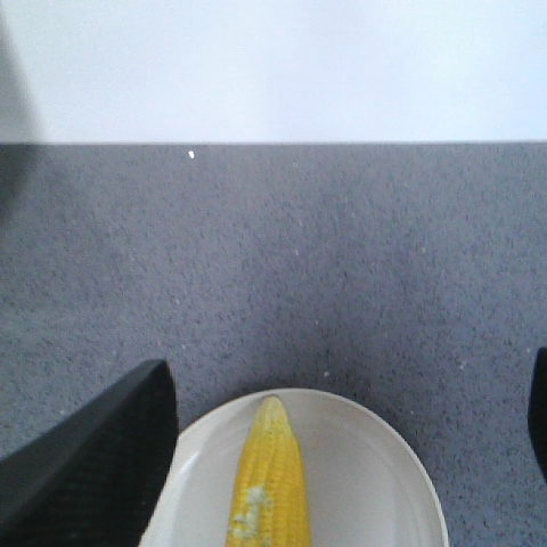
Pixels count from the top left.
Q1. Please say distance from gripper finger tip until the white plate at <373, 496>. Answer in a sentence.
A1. The distance from the fingertips to the white plate at <373, 496> is 10.8 inches.

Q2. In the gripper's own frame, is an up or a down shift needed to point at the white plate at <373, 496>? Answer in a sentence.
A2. In the tool frame, pointing straight at the white plate at <373, 496> requires the gripper to move down.

